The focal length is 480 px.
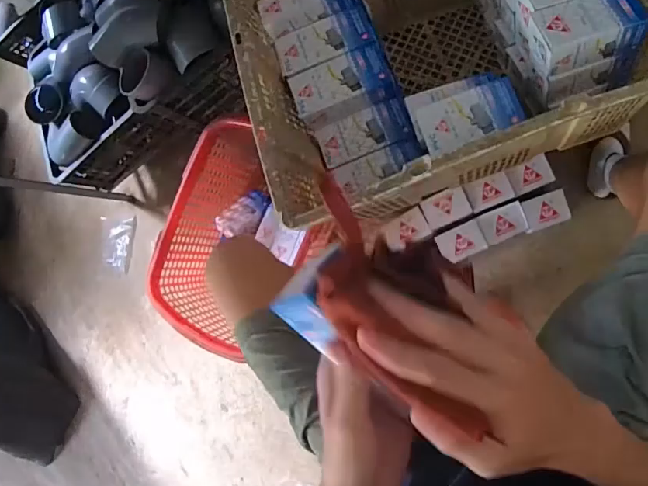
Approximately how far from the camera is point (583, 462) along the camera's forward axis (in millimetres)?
256

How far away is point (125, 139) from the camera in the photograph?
100.3 centimetres

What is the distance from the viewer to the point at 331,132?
64.6 centimetres

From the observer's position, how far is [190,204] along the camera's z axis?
3.238ft

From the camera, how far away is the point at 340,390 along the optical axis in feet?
0.923

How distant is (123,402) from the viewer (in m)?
1.285

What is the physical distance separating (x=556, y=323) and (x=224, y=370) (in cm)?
85.0

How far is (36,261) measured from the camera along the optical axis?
137.5 centimetres

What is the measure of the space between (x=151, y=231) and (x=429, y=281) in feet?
3.826

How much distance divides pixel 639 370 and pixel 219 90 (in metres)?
0.904

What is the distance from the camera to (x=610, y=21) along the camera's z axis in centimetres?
39.5

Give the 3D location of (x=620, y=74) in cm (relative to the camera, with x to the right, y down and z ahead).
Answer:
(35.8, -21.5, 47.6)

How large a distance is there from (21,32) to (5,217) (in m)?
0.714

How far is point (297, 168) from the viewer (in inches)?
21.90

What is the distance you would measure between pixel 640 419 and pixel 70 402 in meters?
1.541

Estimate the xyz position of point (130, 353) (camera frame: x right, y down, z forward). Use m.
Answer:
(-0.565, 0.310, 1.274)

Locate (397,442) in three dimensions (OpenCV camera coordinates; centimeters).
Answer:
(4.9, 13.3, 29.8)

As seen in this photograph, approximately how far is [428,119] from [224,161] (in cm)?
58.8
